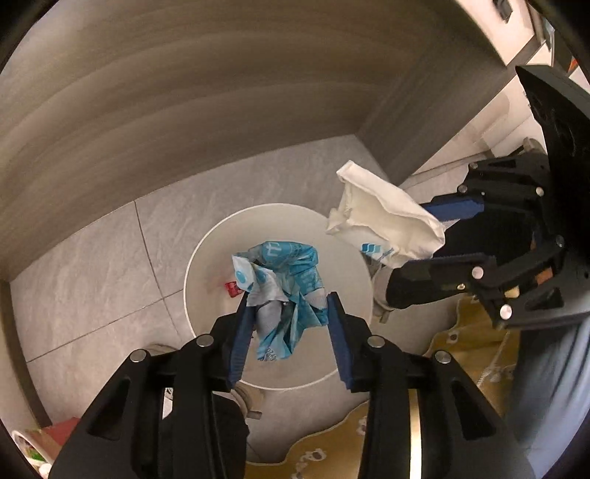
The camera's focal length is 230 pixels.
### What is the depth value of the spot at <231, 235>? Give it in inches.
12.7 inches

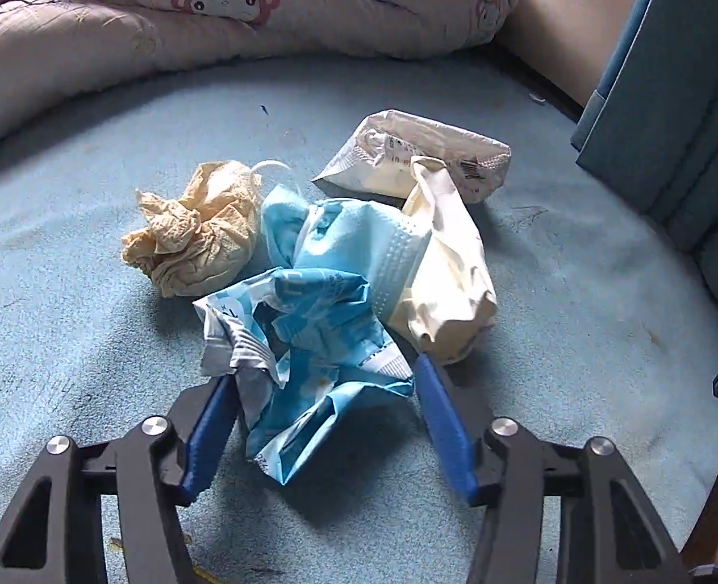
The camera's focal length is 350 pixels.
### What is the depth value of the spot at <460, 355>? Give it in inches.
5.1 inches

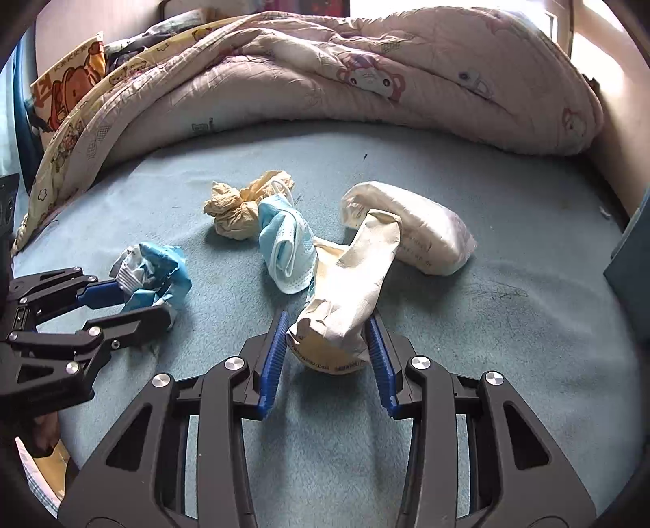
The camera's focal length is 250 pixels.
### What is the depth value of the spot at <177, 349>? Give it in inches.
5.2 inches

